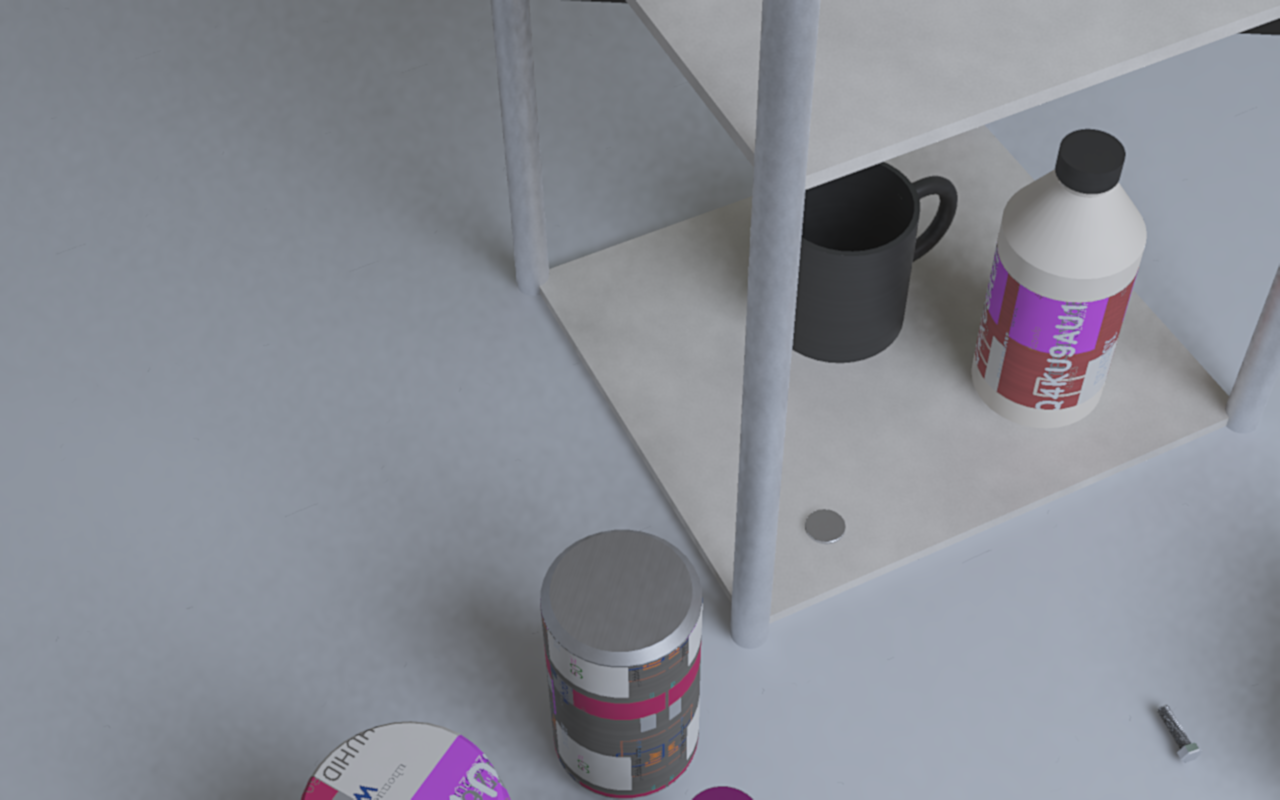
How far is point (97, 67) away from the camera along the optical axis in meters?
1.131

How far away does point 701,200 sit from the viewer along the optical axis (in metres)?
1.051

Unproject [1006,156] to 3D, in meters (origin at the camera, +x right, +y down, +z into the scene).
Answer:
(0.213, -0.142, 1.062)

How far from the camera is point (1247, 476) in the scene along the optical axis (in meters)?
0.922

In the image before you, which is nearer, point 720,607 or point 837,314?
point 720,607

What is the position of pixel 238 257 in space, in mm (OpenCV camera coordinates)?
(-226, -80, 1026)

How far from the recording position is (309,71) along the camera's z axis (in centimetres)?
112.6

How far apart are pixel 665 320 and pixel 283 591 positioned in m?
0.251

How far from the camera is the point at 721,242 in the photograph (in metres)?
1.020

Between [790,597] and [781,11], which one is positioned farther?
[790,597]

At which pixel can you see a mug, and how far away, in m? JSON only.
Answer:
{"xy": [867, 284], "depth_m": 0.918}

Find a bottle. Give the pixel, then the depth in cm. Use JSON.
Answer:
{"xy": [1059, 287], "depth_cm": 85.4}

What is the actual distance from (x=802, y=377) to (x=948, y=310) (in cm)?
9.4

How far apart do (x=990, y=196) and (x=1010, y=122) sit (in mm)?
73

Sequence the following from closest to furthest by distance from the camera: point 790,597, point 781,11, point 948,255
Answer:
point 781,11 → point 790,597 → point 948,255

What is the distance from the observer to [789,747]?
82.8 cm

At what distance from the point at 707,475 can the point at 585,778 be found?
18.2 centimetres

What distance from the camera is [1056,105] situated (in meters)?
1.099

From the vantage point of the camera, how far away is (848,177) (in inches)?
37.62
